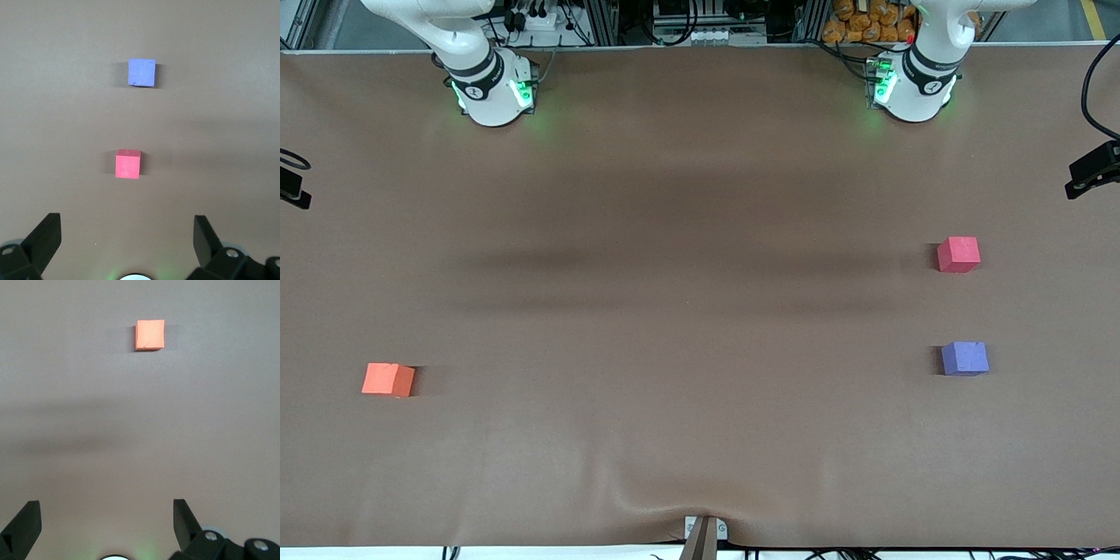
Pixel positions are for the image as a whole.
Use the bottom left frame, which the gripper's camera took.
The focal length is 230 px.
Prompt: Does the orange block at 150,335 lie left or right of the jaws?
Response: Right.

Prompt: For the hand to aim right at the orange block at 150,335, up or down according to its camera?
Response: Up.

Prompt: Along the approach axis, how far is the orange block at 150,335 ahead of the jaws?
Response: Approximately 385 mm.

